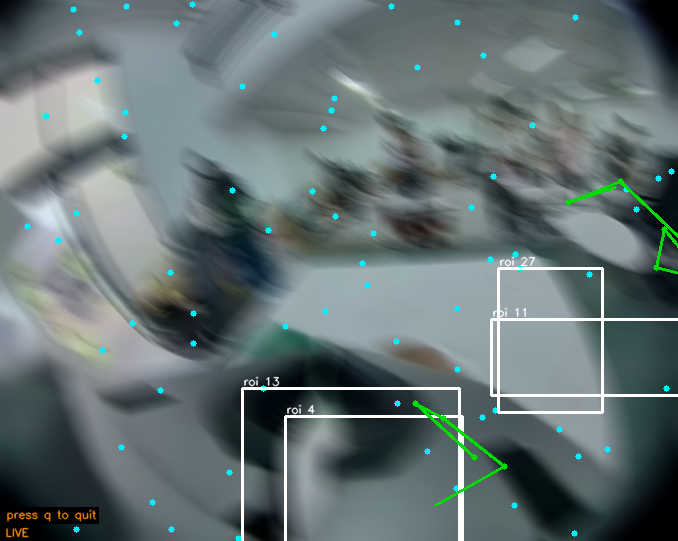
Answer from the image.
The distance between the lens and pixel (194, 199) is 1.16 m.
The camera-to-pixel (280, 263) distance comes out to 2.13 m.
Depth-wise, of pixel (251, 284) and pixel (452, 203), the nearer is pixel (251, 284).
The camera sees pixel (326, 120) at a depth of 4.16 m.
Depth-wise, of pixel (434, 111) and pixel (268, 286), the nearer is pixel (268, 286).
